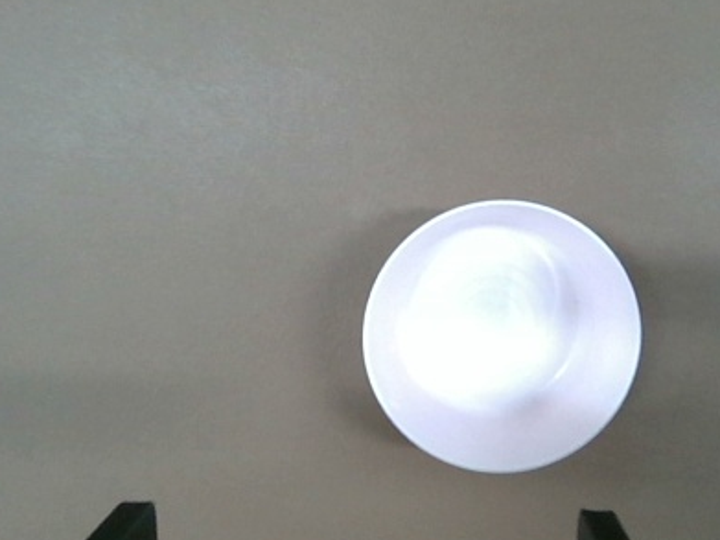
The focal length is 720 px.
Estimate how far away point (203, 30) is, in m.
0.332
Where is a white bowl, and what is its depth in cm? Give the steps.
Location: (503, 314)
Opposite edges: (363, 336), (639, 336)
Span in pixels = 639 - 363 = 276 px
Real span ≈ 12.2 cm
Distance from the camera = focal length · real span / span in pixels = 720 · 12.2 / 276 = 31.8 cm
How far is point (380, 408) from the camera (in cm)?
35.8
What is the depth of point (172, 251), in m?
0.346
